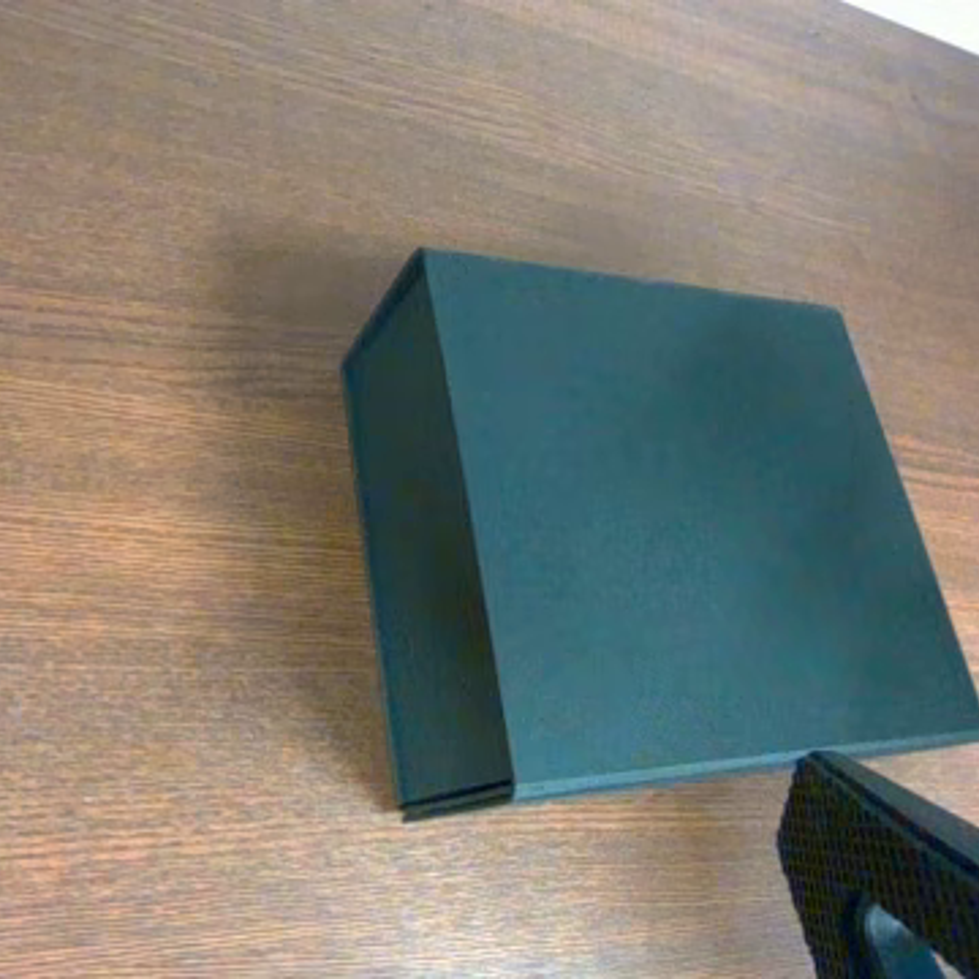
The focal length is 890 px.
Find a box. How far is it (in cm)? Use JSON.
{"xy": [662, 615], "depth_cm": 28.1}
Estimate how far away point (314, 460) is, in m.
0.35
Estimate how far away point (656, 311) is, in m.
0.34
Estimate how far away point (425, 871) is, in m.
0.31
